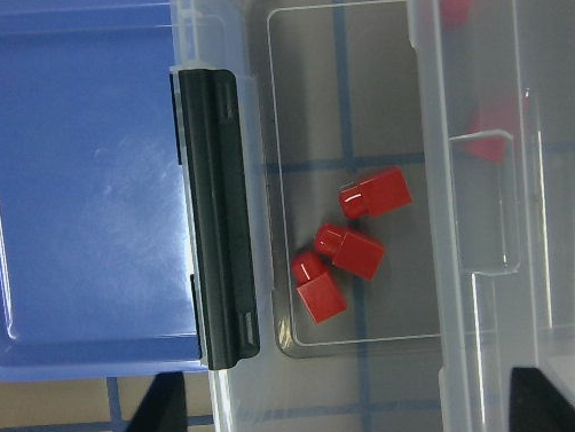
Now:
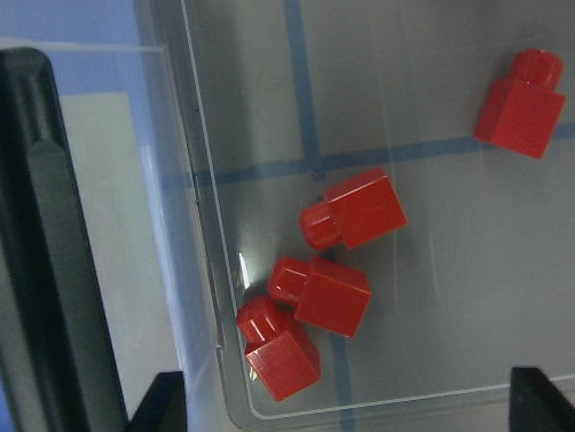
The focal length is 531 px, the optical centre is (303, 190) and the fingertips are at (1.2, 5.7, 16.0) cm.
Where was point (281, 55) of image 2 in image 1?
[331, 88]
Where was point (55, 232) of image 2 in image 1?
[228, 177]
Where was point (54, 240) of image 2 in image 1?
[227, 182]
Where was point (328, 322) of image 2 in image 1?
[355, 267]
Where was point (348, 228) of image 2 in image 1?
[372, 203]
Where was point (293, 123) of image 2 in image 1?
[337, 133]
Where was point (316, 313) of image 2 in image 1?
[347, 261]
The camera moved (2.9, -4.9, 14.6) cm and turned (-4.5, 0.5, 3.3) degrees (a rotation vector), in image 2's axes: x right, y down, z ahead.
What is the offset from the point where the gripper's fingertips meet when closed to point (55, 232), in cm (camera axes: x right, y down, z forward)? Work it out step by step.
Match in image 1: (228, 177)
Lens distortion: small
With the camera's turn undone = (228, 177) rotated by (4.5, -0.5, -3.3) degrees = (221, 140)
Disparity in x = 221 − 55 = 166 px
Pixels from centre = 221 − 303 = -82 px
Depth = (focal length × move right − pixels from centre × move ahead) ÷ disparity = (531 × 2.9 − (-82) × 14.6) ÷ 166 = (1539.9 − (-1197.2)) ÷ 166 = 2737.1 ÷ 166 = 16.5 cm
Right of the camera = (x − centre x) × depth ÷ focal length = (55 − 303) × 16.5 ÷ 531 = -7.7 cm
Down from the camera = (y − centre y) × depth ÷ focal length = (232 − 190) × 16.5 ÷ 531 = 1.3 cm
From the fingertips = (right, down, depth) − fingertips = (-7.7, 1.3, 16.5) − (1.2, 5.7, 16.0) = (-8.9, -4.4, 0.5) cm
Between the fingers? no
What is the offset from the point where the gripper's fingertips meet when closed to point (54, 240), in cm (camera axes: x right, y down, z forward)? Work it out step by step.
Match in image 1: (227, 182)
Lens distortion: small
With the camera's turn undone = (227, 182) rotated by (4.5, -0.5, -3.3) degrees = (220, 145)
Disparity in x = 220 − 54 = 166 px
Pixels from centre = 220 − 303 = -83 px
Depth = (focal length × move right − pixels from centre × move ahead) ÷ disparity = (531 × 2.9 − (-83) × 14.6) ÷ 166 = (1539.9 − (-1211.8)) ÷ 166 = 2751.7 ÷ 166 = 16.6 cm
Right of the camera = (x − centre x) × depth ÷ focal length = (54 − 303) × 16.6 ÷ 531 = -7.8 cm
Down from the camera = (y − centre y) × depth ÷ focal length = (240 − 190) × 16.6 ÷ 531 = 1.6 cm
From the fingertips = (right, down, depth) − fingertips = (-7.8, 1.6, 16.6) − (1.2, 5.7, 16.0) = (-9.0, -4.1, 0.6) cm
Between the fingers? no
